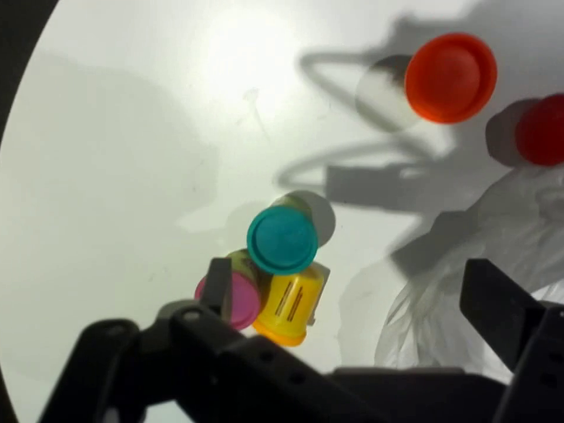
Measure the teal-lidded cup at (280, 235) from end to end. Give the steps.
True span: about 5.3 cm
Endpoints: (272, 204), (291, 274)
Span in pixels = sqrt((291 - 272)^2 + (274 - 204)^2) = 73 px
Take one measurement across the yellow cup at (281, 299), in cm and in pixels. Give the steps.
True span: about 3.9 cm
Endpoints: (265, 294), (312, 310)
Span in pixels = sqrt((312 - 265)^2 + (310 - 294)^2) = 50 px
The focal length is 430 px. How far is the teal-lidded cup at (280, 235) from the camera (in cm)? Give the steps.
Depth = focal length * true span / span in pixels = 430 * 5.3 / 73 = 31.2 cm
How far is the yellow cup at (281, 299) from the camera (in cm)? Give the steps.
Depth = focal length * true span / span in pixels = 430 * 3.9 / 50 = 33.5 cm
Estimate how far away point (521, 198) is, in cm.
30.3
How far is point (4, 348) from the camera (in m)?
0.459
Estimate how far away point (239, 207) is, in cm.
36.3
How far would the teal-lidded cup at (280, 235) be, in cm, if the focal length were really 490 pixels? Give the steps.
Depth = focal length * true span / span in pixels = 490 * 5.3 / 73 = 35.6 cm
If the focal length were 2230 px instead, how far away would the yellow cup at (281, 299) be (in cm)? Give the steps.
Depth = focal length * true span / span in pixels = 2230 * 3.9 / 50 = 173.9 cm
